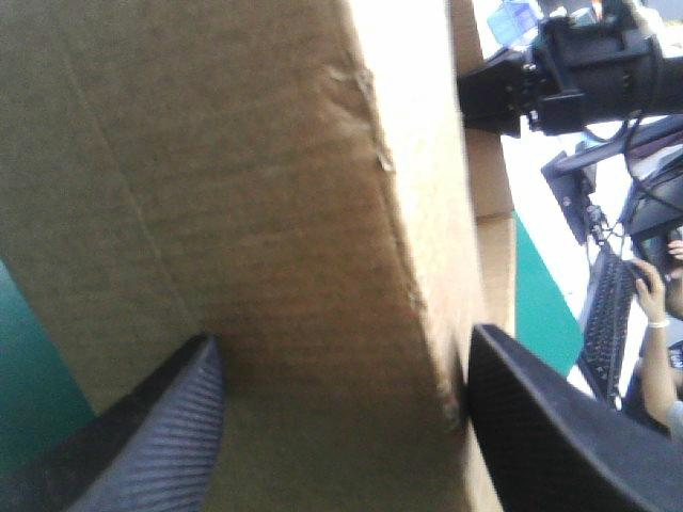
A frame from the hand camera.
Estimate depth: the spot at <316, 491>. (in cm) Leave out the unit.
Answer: 12.9
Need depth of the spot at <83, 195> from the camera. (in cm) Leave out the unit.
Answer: 11.1
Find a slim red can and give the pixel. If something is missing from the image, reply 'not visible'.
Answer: not visible
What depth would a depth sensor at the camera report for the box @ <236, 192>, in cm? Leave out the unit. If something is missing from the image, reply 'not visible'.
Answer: 9.9
